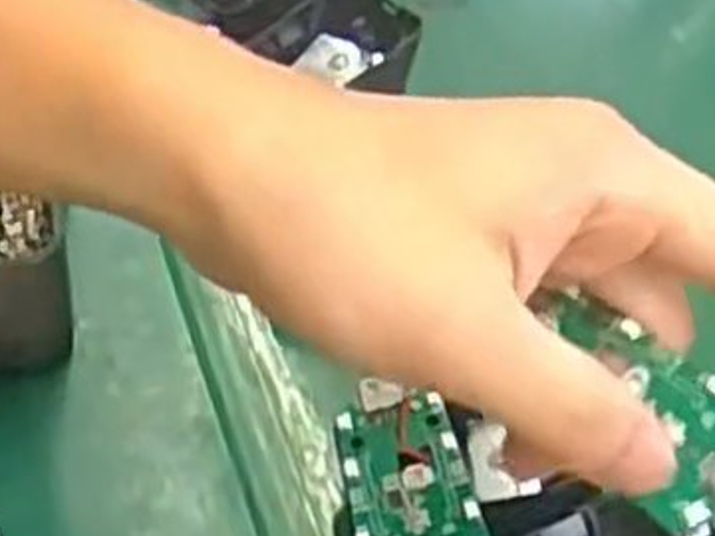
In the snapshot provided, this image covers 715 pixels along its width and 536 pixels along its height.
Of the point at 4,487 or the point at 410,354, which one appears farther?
the point at 4,487

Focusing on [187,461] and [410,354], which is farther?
[187,461]

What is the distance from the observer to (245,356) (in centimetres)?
43.7

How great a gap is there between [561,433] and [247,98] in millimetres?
90

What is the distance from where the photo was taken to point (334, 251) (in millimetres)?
278

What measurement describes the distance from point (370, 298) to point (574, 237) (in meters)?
0.048

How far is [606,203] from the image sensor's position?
29.1 centimetres

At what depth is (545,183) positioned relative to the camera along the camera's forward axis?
0.938 ft

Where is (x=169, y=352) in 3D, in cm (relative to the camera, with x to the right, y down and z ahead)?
(-5.6, 2.5, 42.4)

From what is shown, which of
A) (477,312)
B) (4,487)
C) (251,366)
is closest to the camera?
(477,312)

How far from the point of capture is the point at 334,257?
10.94 inches

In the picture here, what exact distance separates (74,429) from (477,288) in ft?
0.533

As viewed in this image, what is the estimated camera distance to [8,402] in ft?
1.328

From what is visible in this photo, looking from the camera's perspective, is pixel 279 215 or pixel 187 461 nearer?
pixel 279 215

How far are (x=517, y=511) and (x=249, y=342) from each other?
0.112 meters

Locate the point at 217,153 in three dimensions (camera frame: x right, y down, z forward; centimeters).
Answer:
(-2.7, -2.2, 27.7)

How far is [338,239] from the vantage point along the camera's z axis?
0.278 metres

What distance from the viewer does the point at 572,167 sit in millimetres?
290

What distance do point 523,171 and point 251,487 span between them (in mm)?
152

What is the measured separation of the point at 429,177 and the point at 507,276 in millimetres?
25

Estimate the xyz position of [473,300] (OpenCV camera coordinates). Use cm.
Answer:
(2.2, 0.6, 27.5)

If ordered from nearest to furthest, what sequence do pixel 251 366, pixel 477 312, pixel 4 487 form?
pixel 477 312
pixel 4 487
pixel 251 366

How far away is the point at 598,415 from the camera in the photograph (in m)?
0.280
